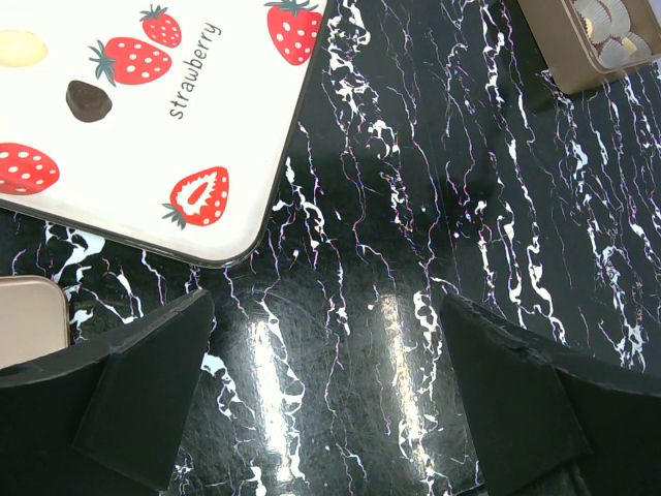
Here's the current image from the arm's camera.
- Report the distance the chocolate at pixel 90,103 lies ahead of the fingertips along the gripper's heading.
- around 22.5 cm
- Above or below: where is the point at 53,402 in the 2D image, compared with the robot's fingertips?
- below
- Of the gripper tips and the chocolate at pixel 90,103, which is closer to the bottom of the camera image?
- the gripper tips
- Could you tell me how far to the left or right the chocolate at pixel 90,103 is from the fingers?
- left: 20.0 cm
